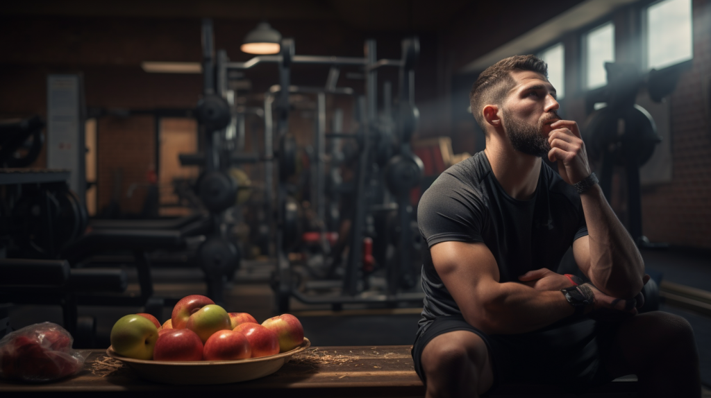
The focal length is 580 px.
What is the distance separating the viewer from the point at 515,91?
4.38 feet

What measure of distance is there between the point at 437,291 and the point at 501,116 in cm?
44

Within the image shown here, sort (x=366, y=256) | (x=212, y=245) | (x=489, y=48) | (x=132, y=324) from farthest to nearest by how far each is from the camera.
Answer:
1. (x=489, y=48)
2. (x=366, y=256)
3. (x=212, y=245)
4. (x=132, y=324)

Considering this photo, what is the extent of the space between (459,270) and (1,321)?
4.25ft

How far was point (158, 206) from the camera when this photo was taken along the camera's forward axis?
8.54m

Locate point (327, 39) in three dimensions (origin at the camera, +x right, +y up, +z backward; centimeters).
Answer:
(-48, 273, -991)

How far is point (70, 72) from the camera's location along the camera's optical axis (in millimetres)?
9664

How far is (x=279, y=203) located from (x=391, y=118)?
1.64m

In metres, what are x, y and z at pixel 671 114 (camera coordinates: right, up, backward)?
(3.49, 0.94, -6.37)

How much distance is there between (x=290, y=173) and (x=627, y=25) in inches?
199

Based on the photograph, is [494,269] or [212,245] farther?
[212,245]

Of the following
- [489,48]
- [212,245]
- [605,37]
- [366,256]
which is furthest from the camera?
[489,48]

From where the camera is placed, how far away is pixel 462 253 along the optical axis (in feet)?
4.01

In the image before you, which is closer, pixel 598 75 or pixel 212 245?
pixel 212 245

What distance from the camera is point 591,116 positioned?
289cm

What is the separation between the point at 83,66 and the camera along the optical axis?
9.77 metres

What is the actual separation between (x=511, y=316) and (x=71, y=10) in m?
10.2

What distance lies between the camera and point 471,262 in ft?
3.99

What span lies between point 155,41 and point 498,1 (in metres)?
5.53

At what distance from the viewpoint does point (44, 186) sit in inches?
120

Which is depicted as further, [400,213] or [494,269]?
[400,213]

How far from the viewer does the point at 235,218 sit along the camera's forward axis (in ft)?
21.3

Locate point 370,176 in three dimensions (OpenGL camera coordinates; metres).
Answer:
(0.12, 0.18, -4.62)
